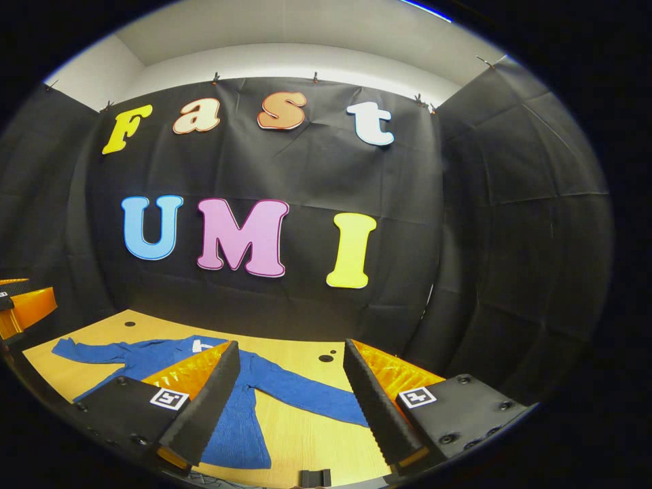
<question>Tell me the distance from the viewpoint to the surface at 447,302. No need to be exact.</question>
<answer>74cm</answer>
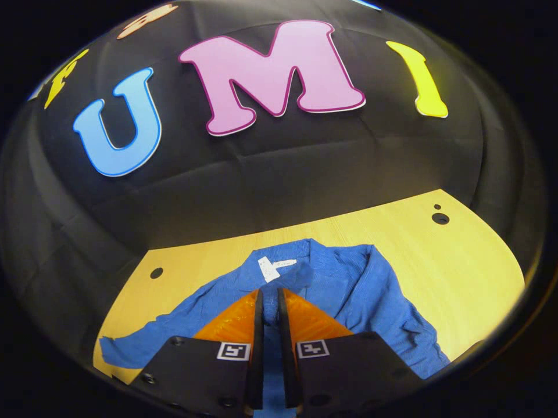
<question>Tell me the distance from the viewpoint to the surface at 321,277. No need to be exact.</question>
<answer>35cm</answer>
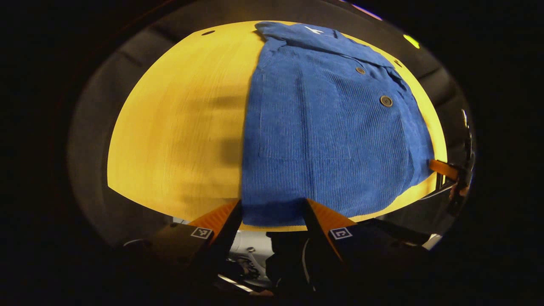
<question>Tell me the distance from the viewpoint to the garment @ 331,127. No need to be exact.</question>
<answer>16cm</answer>
